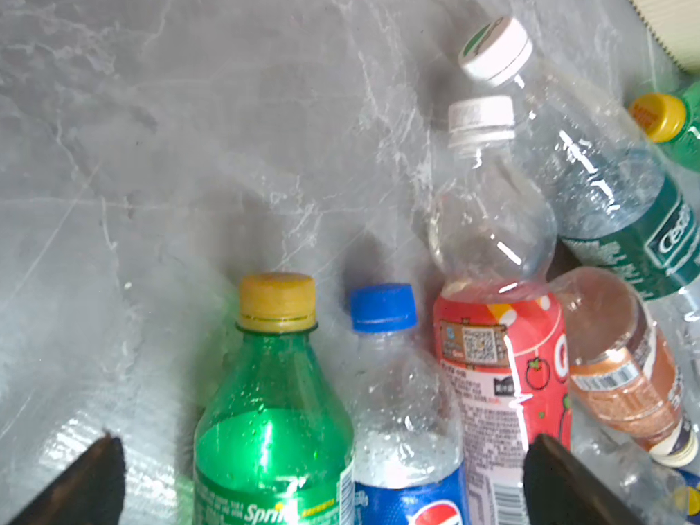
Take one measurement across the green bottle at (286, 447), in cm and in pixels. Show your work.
Actual size ≈ 5.8 cm
Edge pixels: (194, 447), (353, 447)
Apparent size = 353 - 194 = 159 px
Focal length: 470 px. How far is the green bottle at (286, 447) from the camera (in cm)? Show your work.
Depth = focal length × actual size / apparent size = 470 × 5.8 / 159 = 17.1 cm
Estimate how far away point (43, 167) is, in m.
0.178
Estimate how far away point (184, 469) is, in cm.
20.1
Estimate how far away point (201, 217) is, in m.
0.203
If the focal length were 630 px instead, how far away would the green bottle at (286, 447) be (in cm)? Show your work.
Depth = focal length × actual size / apparent size = 630 × 5.8 / 159 = 23.0 cm
